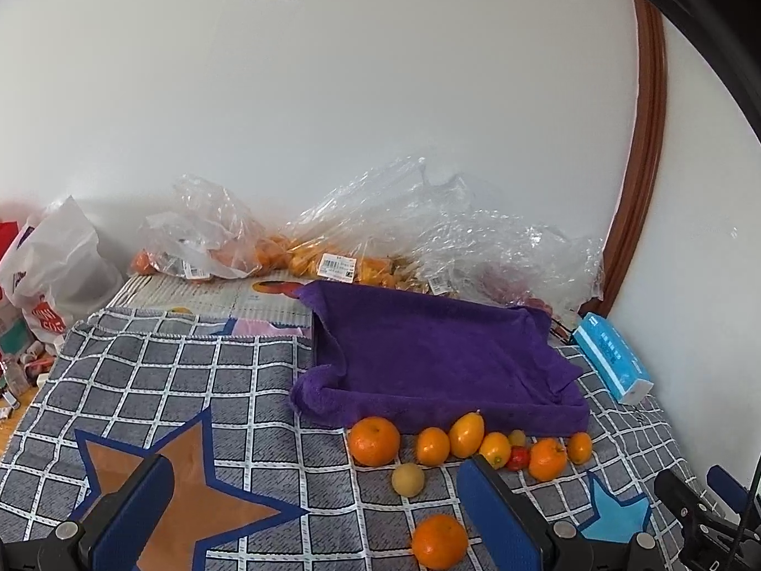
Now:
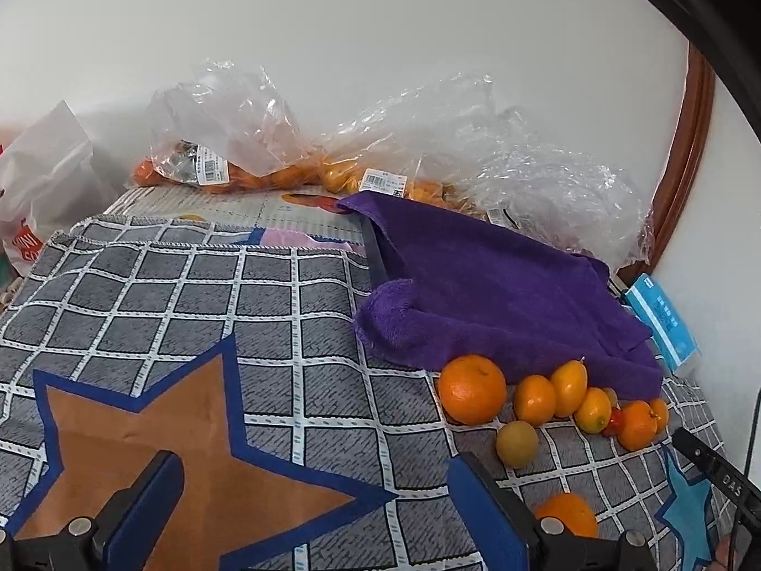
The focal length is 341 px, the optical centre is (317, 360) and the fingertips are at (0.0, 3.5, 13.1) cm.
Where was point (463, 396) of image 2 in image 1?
[363, 447]
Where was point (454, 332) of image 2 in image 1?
[358, 402]
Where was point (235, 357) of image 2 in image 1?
[210, 423]
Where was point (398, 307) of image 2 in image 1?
[315, 387]
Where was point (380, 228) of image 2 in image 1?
[319, 318]
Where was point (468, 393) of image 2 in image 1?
[366, 445]
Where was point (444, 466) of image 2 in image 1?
[347, 493]
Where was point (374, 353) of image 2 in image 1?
[304, 418]
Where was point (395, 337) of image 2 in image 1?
[317, 407]
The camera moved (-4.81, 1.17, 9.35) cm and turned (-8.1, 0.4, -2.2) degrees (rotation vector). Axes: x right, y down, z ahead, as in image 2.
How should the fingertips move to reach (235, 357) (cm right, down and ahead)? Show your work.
In image 1: (210, 423)
Lens distortion: too large to triangulate
Depth by eye ≈ 18.8 cm
Right of the camera = (x - centre x) × depth / focal length = (235 - 317) × 18.8 / 341 = -4.5 cm
Down from the camera = (y - centre y) × depth / focal length = (357 - 360) × 18.8 / 341 = -0.2 cm
Offset = (right, down, depth) - fingertips = (-4.5, -0.2, 18.8) - (0.0, 3.5, 13.1) = (-4.5, -3.7, 5.7) cm
Between the fingers? no
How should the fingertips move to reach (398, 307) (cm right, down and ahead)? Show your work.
In image 1: (315, 387)
Lens distortion: small
With the camera's turn undone = (315, 387) rotated by (8.1, -0.4, 2.2) degrees = (313, 339)
Shift in x = 313 - 398 = -85 px
Pixels from centre = 313 - 317 = -4 px
Depth = (focal length × move right - pixels from centre × move ahead) / shift = (341 × (-4.81) - (-4) × 9.35) / (-85) = (-1640.21 - (-37.4)) / (-85) = -1602.81 / (-85) = 18.9 cm
Right of the camera ≈ 4.6 cm
Down from the camera ≈ -3.0 cm
Offset = (right, down, depth) - fingertips = (4.6, -3.0, 18.9) - (0.0, 3.5, 13.1) = (4.6, -6.5, 5.8) cm
Between the fingers? no
